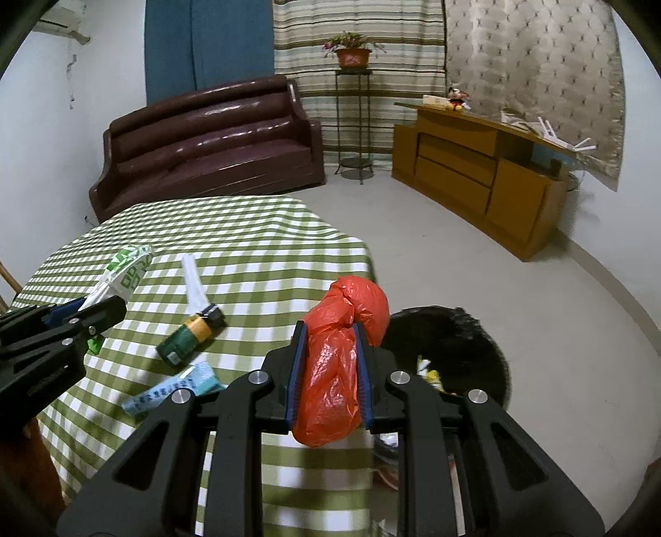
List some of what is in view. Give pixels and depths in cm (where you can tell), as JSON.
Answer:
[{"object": "green spray can", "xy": [190, 335], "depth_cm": 18.0}, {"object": "blue packet", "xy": [174, 388]}, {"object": "plant stand", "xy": [355, 163], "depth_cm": 200.1}, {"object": "brown sofa", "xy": [207, 145], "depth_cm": 169.2}, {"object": "crumpled red plastic bag", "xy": [343, 351], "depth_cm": 10.0}, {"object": "white paper tube", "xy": [194, 285], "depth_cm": 23.7}]

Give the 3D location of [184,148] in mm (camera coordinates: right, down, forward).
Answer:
(-1170, -953, 1629)

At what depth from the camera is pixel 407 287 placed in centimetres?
104.4

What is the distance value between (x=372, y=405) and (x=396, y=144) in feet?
6.697

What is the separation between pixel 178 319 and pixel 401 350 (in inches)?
12.09

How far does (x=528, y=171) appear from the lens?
0.891 m

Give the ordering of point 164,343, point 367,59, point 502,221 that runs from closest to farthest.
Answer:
point 164,343
point 502,221
point 367,59

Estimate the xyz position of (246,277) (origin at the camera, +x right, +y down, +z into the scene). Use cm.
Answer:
(-8.6, 1.0, 25.1)

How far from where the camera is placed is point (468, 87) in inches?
54.63

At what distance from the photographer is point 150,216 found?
44.9cm

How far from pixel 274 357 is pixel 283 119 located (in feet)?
7.498

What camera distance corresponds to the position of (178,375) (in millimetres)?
161

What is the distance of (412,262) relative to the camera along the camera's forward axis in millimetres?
1164

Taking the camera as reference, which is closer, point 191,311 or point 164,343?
point 164,343

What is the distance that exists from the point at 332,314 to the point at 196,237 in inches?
12.31

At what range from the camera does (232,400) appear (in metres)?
0.064

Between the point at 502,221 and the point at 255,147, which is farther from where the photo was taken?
the point at 255,147

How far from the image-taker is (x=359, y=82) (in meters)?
1.527
